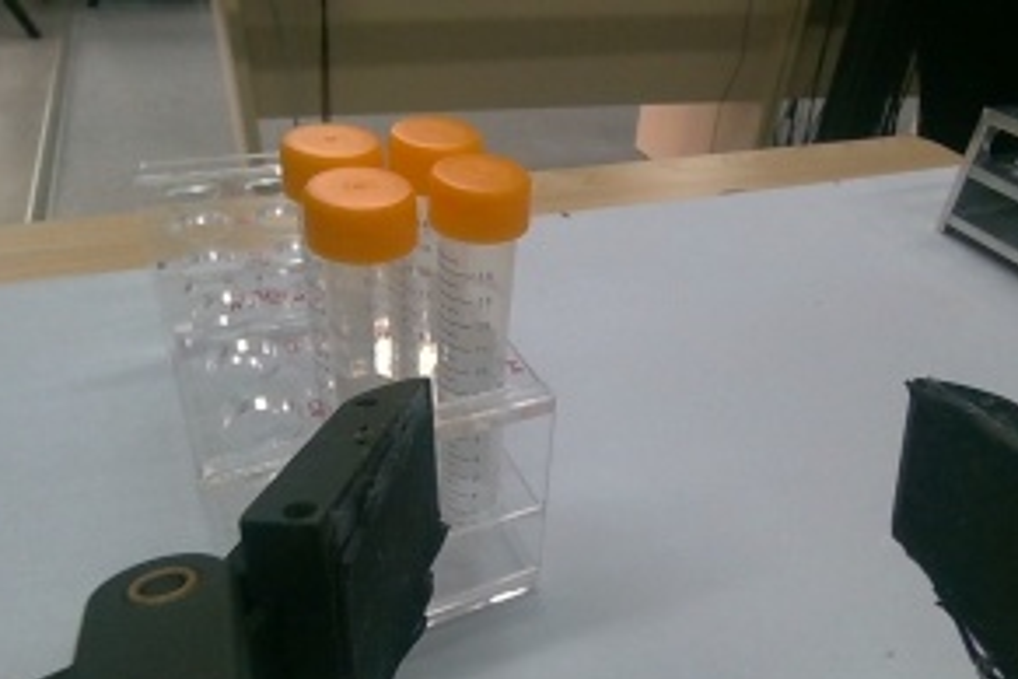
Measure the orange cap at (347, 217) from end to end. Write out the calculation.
True size ≈ 2.0 cm
Endpoints: (306, 217), (414, 217)
Size in the image = 414 − 306 = 108 px
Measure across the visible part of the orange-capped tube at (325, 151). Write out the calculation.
True size ≈ 2.0 cm
Endpoints: (283, 170), (370, 132)
Size in the image = √((370 − 283)² + (170 − 132)²) = 95 px
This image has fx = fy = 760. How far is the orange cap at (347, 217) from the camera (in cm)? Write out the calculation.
Distance = focal length × true size ÷ size in the image = 760 × 2.0 ÷ 108 = 14.1 cm
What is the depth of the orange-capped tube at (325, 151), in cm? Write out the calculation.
Distance = focal length × true size ÷ size in the image = 760 × 2.0 ÷ 95 = 16.0 cm
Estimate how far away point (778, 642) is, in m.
0.221
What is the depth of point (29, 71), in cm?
232.4
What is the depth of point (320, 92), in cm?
135.8
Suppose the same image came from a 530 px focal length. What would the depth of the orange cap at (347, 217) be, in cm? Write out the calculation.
Distance = focal length × true size ÷ size in the image = 530 × 2.0 ÷ 108 = 9.8 cm
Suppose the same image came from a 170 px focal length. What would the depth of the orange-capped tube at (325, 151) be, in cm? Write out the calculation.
Distance = focal length × true size ÷ size in the image = 170 × 2.0 ÷ 95 = 3.6 cm
